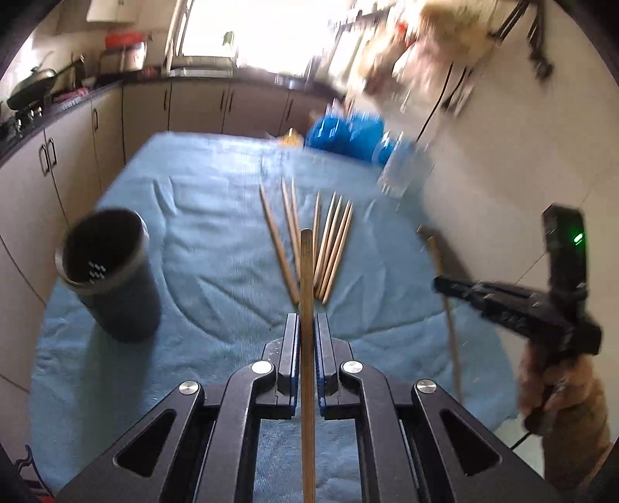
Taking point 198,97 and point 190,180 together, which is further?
point 198,97

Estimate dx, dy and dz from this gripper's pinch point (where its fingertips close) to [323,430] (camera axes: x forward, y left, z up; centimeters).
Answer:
(4.7, -1.5, -12.3)

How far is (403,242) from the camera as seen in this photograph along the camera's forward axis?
0.437m

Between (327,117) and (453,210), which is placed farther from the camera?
(327,117)

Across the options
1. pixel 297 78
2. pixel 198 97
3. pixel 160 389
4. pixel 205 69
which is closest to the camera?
pixel 160 389

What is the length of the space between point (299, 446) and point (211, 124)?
5.194ft

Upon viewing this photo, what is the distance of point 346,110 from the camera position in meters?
1.219

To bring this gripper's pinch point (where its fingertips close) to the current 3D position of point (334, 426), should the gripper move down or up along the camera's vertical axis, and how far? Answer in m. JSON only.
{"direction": "down", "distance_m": 0.123}

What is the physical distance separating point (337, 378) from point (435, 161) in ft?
2.605

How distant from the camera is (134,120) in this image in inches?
40.34

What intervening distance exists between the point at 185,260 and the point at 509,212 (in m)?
0.670

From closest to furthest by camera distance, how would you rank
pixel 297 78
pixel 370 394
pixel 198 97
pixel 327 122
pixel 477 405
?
pixel 370 394, pixel 477 405, pixel 327 122, pixel 198 97, pixel 297 78

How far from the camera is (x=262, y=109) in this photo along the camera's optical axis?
4.046ft

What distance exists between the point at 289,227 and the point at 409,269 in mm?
214

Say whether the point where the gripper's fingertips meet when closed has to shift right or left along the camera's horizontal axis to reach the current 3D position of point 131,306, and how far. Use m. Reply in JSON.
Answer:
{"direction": "left", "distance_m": 0.140}

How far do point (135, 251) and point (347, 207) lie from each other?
1.256ft

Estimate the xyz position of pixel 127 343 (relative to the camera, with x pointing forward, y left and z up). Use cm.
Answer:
(17.0, 17.3, -8.1)

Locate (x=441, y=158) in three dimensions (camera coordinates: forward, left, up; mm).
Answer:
(625, -426, 321)

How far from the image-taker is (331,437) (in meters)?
0.174

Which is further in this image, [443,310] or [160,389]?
[443,310]

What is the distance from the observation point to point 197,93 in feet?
3.432

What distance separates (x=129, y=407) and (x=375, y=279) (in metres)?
0.342

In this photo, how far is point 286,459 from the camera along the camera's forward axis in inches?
5.90

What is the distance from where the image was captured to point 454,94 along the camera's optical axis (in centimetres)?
51.4

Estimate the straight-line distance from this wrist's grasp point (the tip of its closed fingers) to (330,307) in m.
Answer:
0.156

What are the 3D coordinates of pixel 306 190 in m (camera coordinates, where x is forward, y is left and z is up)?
(0.451, 0.002, 0.133)

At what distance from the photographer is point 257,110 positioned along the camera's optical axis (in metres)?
1.228
